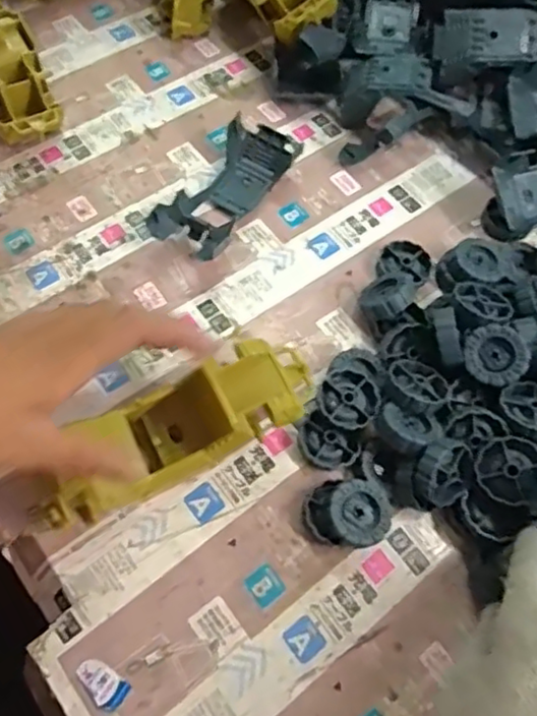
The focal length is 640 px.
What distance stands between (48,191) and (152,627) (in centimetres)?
32.4

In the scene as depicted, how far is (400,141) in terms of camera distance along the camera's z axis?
0.56m

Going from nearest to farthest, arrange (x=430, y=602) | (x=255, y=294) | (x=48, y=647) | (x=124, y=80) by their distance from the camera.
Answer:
1. (x=48, y=647)
2. (x=430, y=602)
3. (x=255, y=294)
4. (x=124, y=80)

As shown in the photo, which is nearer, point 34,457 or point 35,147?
point 34,457

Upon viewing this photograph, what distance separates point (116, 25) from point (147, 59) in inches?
2.28

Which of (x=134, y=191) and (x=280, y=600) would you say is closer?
(x=280, y=600)

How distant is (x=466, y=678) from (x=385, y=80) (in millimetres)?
416

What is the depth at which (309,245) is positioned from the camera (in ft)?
1.64

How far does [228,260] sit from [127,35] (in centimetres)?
26.5

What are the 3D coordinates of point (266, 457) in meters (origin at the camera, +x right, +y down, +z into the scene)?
(-0.004, 0.063, 0.425)

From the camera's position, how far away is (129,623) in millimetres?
374

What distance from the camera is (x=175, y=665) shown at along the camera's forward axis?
0.37 meters

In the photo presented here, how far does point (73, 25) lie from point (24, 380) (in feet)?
1.40

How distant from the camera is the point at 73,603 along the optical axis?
0.37m

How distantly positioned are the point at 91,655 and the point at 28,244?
0.28 metres

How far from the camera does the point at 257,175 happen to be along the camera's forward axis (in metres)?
0.51

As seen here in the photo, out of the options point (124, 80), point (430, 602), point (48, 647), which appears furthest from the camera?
point (124, 80)

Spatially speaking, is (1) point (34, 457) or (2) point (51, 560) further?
(2) point (51, 560)

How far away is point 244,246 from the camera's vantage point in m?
0.49

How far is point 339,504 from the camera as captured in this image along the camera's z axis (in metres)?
0.40

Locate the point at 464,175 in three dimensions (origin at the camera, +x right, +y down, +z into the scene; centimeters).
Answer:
(15.7, -15.2, 54.8)

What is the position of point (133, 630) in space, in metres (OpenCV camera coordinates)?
(-0.080, 0.155, 0.373)

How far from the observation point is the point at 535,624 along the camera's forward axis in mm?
322
